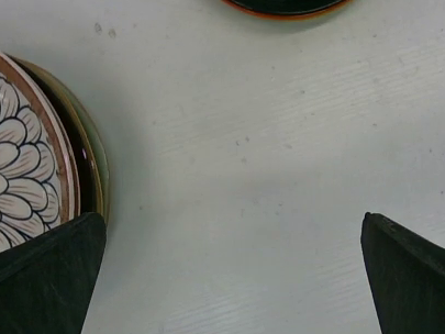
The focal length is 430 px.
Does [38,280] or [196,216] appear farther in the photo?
[196,216]

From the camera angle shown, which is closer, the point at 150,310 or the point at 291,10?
the point at 291,10

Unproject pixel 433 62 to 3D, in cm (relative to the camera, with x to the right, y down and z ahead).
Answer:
(15.0, -7.5, 29.7)

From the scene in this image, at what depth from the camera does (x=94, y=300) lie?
329 mm

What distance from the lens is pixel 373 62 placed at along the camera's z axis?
0.989 ft

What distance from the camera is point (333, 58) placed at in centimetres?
30.5

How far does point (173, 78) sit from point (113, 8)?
2.68 inches

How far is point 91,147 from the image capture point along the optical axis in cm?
29.1

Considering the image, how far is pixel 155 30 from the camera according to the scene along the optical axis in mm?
318

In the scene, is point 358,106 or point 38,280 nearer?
point 38,280

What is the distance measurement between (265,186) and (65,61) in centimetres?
17.5

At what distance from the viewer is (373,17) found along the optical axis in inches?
11.84

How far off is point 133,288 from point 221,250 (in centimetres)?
7.3

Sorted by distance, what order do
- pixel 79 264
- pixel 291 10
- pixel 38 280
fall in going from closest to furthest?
1. pixel 38 280
2. pixel 79 264
3. pixel 291 10

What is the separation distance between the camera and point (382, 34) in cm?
30.0

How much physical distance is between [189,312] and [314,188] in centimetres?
13.1

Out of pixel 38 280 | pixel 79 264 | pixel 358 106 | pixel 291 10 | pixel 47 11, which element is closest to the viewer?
pixel 38 280

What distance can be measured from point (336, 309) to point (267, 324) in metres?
0.052

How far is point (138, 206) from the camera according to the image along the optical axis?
0.323 metres

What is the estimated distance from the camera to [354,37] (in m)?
0.302

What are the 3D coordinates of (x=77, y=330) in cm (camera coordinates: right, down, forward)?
(-4.3, 4.9, 13.0)

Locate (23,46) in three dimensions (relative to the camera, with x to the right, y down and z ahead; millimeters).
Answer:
(-148, -90, 330)

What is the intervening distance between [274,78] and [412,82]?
9.9 centimetres
